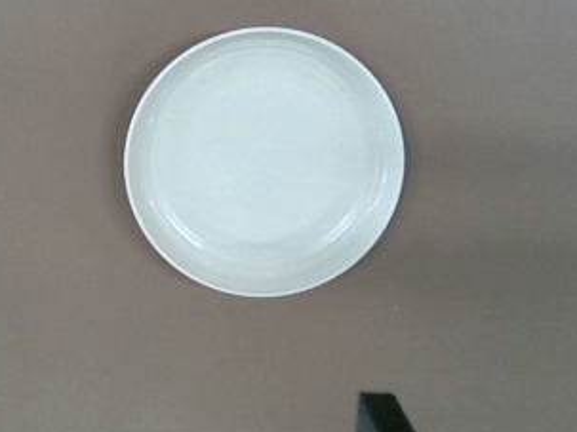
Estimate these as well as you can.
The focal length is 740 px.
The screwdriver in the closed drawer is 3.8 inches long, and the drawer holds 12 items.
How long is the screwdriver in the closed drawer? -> The screwdriver is 3.8 inches long.
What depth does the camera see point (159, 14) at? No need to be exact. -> 51 centimetres
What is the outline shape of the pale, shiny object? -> Round
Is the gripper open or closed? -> It's not possible to tell, because too little of the gripper can be seen.
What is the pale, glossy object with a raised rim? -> A plate
